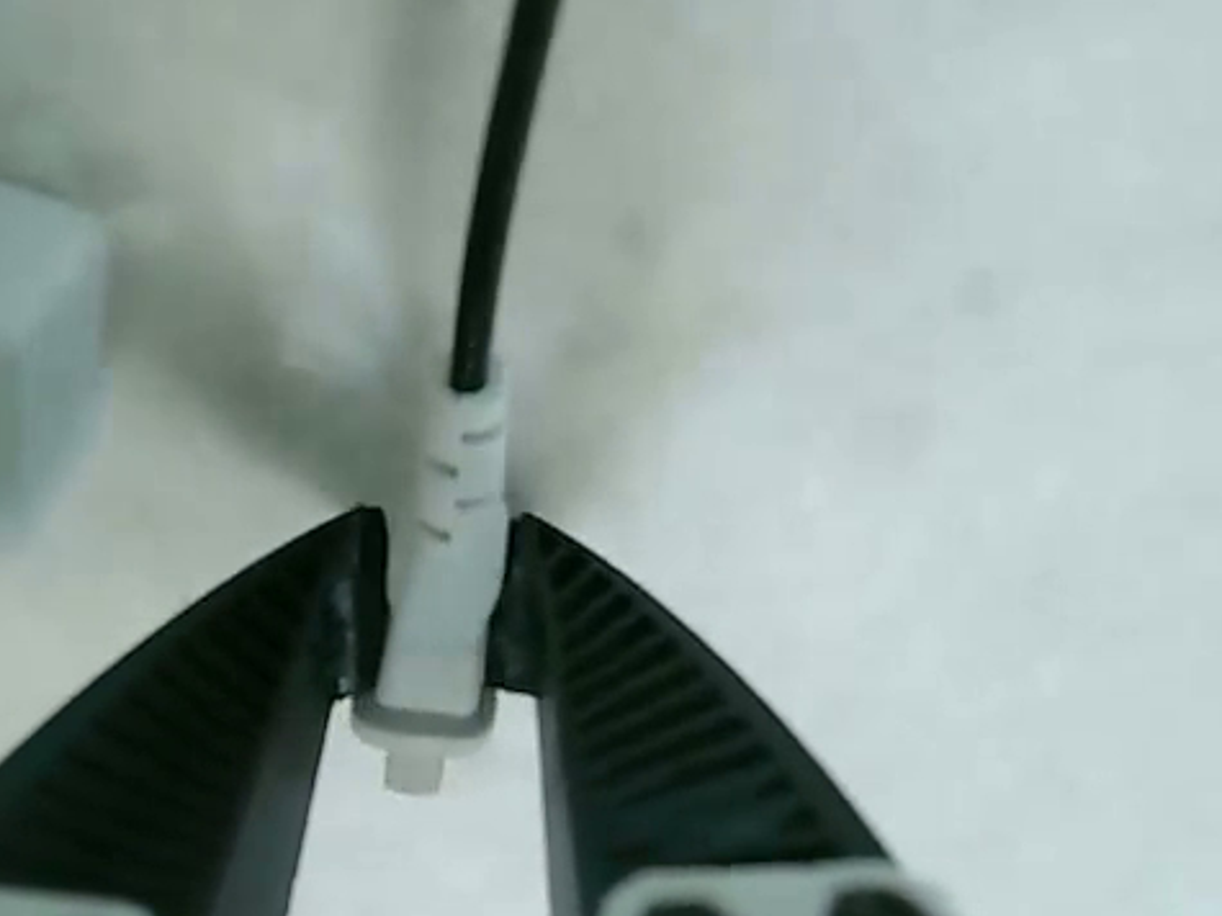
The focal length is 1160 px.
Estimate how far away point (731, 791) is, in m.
0.09
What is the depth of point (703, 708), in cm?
9.6
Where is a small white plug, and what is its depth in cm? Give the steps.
Location: (428, 716)
Edge pixels: (394, 566), (500, 588)
Span in the image = √((500 - 394)² + (588 - 566)²) = 108 px
Real span ≈ 1.1 cm
Depth = focal length · real span / span in the image = 1160 · 1.1 / 108 = 11.8 cm
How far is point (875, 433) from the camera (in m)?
0.11
